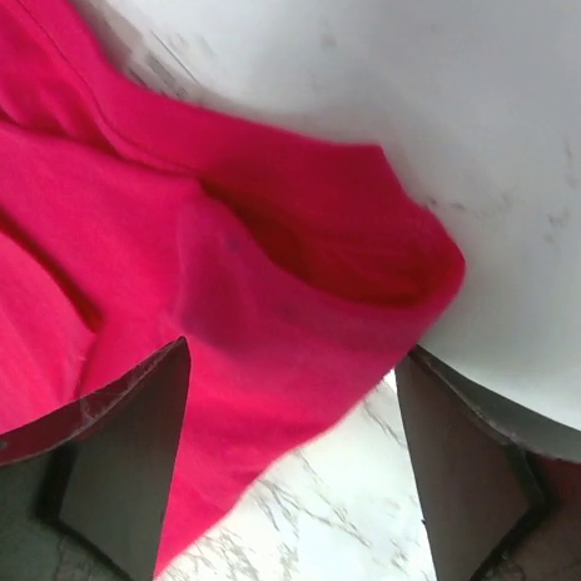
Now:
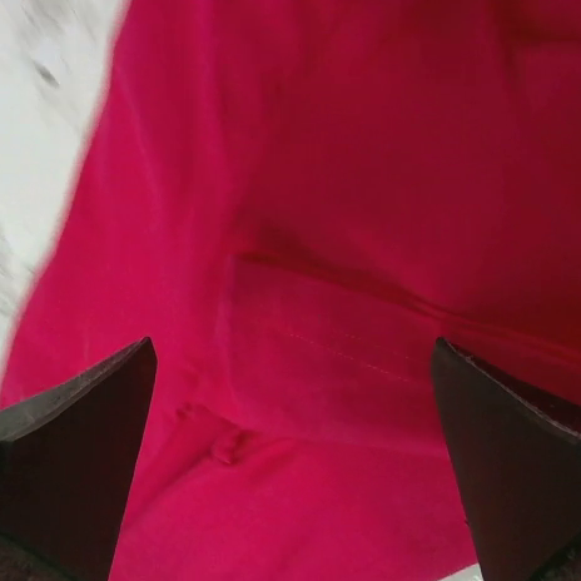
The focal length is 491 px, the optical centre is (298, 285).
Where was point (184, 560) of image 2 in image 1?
out of view
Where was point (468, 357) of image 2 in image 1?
on the gripper
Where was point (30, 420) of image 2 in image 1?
on the gripper
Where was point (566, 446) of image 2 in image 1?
on the gripper
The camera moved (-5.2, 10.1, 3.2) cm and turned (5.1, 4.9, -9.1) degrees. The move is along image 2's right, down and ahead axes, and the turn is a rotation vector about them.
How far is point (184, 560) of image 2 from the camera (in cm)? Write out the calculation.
Match in image 1: out of view, so can't triangulate
Estimated depth ≈ 27.7 cm
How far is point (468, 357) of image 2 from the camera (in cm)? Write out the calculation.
Match in image 1: it moves with the camera, so can't triangulate
Estimated depth ≈ 12.6 cm
